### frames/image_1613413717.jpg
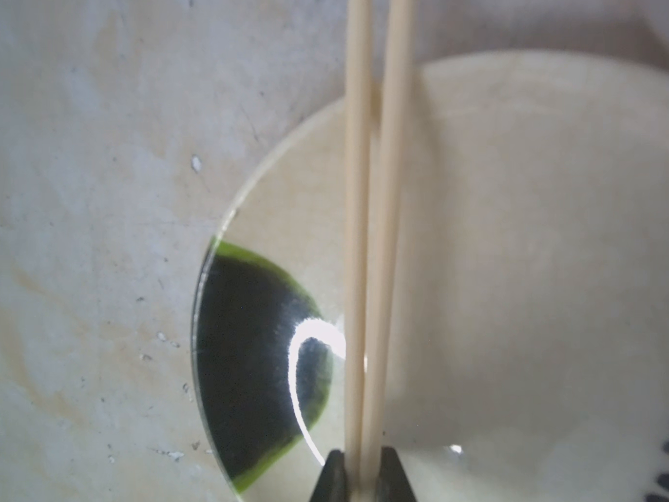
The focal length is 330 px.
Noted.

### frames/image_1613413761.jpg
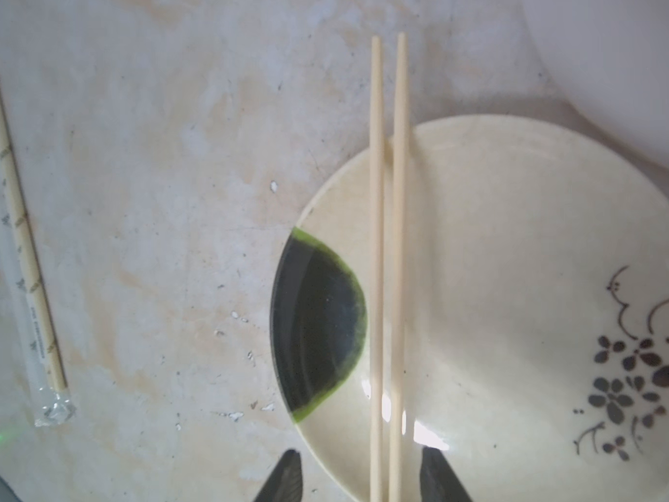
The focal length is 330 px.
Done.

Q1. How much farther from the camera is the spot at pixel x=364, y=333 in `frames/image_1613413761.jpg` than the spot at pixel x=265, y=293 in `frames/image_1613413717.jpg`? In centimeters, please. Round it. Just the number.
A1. 3

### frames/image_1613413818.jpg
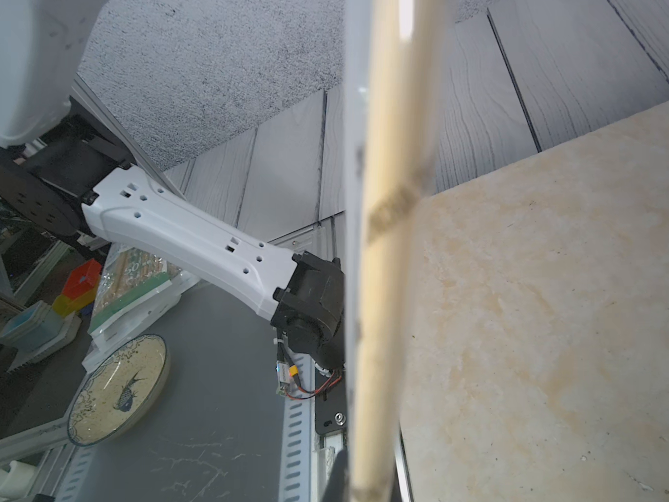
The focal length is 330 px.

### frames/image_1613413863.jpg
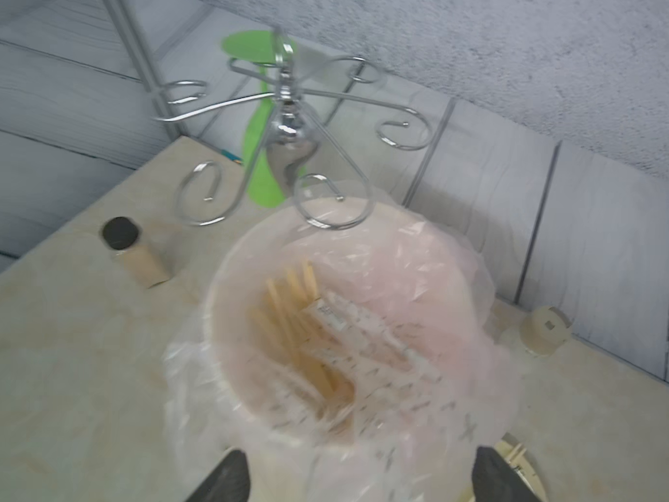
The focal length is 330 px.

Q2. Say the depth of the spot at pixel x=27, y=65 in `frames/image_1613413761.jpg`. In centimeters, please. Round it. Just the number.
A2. 21

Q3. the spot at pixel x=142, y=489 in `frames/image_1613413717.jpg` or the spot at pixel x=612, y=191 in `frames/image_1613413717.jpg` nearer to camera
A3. spot at pixel x=612, y=191 in `frames/image_1613413717.jpg`

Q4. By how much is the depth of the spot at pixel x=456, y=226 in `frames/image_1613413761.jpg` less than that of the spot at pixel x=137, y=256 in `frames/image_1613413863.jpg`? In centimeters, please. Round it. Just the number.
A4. 35

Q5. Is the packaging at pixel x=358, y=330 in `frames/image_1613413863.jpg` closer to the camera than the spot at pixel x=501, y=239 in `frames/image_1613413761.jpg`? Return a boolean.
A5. false

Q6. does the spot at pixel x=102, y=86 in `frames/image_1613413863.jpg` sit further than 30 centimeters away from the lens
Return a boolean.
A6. true

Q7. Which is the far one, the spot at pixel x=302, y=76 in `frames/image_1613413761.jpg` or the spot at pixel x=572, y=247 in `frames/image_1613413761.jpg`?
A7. spot at pixel x=302, y=76 in `frames/image_1613413761.jpg`

